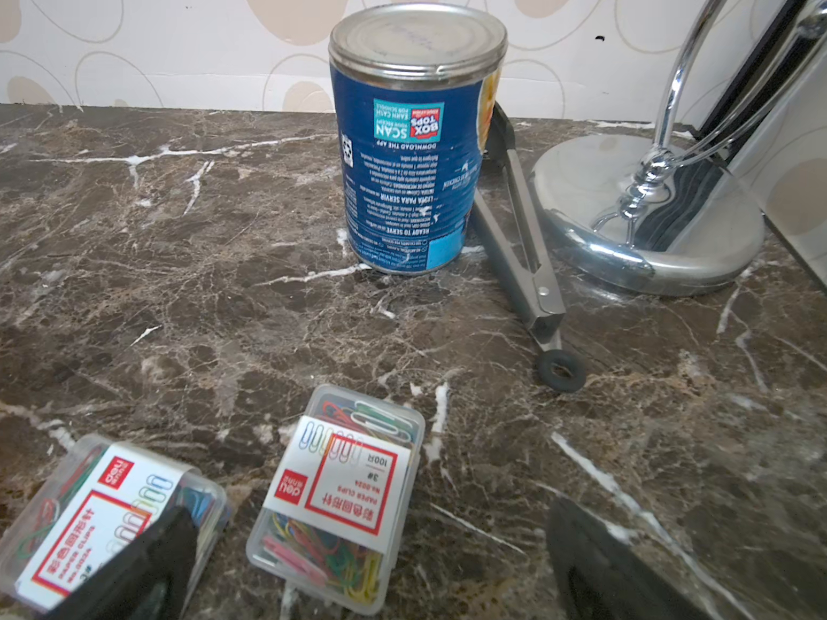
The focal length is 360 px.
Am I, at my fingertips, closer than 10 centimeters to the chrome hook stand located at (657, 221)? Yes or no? No.
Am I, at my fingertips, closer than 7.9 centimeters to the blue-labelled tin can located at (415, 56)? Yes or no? No.
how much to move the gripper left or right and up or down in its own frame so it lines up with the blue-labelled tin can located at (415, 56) 1.8 centimeters to the right, 11.3 centimeters up.
